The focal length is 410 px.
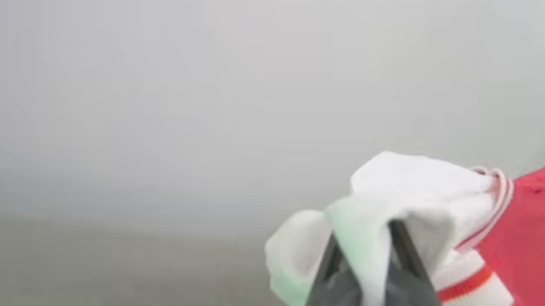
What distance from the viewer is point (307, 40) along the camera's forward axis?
44.5cm

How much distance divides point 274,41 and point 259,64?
0.100ft

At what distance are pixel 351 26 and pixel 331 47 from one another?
31mm

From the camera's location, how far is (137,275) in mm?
336

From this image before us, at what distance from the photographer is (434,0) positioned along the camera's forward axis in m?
0.44

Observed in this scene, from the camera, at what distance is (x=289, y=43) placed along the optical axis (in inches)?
17.48

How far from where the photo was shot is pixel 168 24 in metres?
0.42

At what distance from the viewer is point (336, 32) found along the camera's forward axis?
17.46 inches

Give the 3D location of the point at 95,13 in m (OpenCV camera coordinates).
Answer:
(-0.152, -0.123, 0.406)

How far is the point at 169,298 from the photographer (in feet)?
1.07

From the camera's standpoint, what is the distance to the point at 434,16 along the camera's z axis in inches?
17.68

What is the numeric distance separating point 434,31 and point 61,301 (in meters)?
0.43

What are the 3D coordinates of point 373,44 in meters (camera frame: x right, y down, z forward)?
(0.112, -0.124, 0.458)

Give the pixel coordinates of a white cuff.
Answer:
[420, 196]
